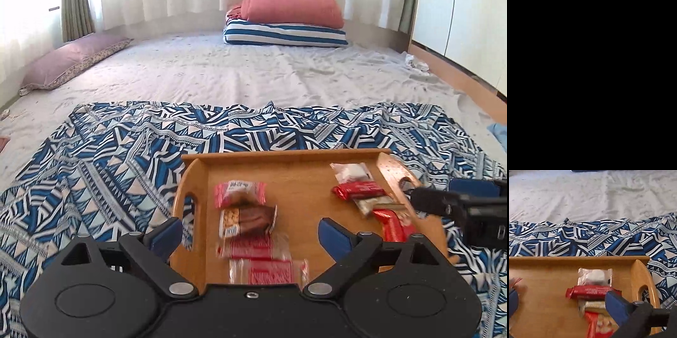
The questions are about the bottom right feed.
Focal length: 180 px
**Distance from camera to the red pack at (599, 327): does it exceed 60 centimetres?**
No

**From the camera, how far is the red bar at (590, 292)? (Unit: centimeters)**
30

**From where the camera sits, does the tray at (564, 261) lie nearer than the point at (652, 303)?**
No

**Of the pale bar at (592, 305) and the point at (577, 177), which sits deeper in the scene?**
point at (577, 177)

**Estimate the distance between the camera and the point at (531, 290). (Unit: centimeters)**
34

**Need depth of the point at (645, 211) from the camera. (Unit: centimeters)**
58

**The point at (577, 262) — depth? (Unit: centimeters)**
38

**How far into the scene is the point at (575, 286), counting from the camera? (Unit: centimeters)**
32

